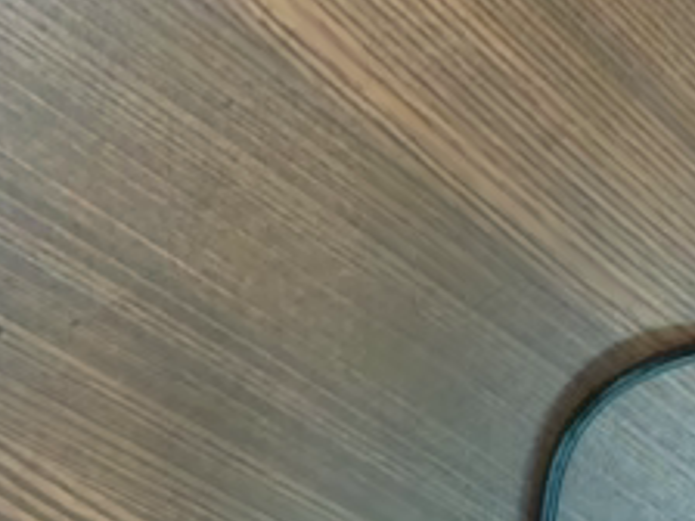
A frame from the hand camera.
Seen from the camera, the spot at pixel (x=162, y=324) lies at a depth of 0.253 m.
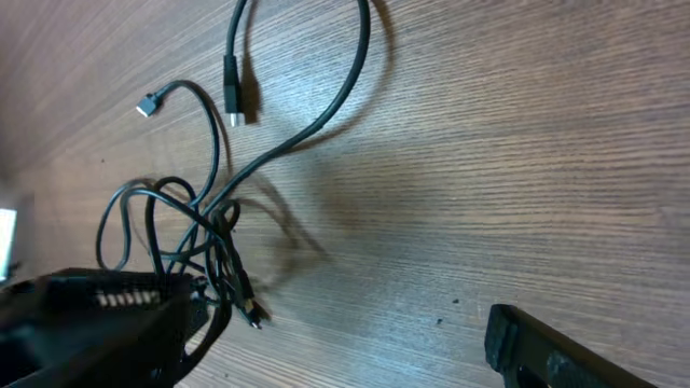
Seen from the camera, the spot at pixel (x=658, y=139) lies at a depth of 0.140 m.
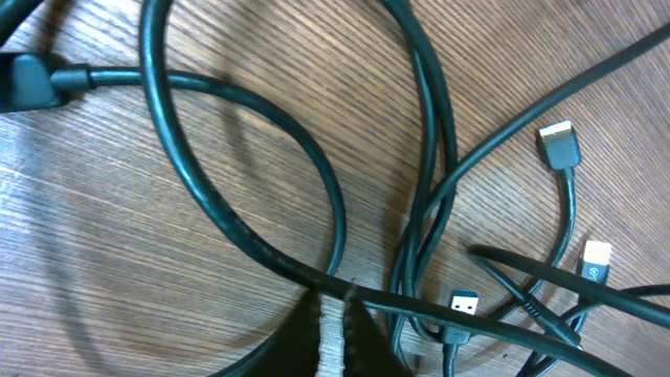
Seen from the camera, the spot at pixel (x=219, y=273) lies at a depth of 0.135 m.
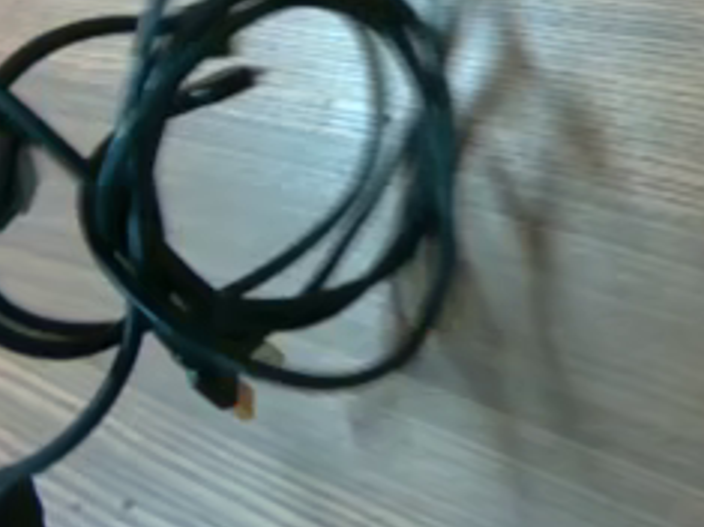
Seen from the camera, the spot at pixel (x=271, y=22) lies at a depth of 0.398 m.
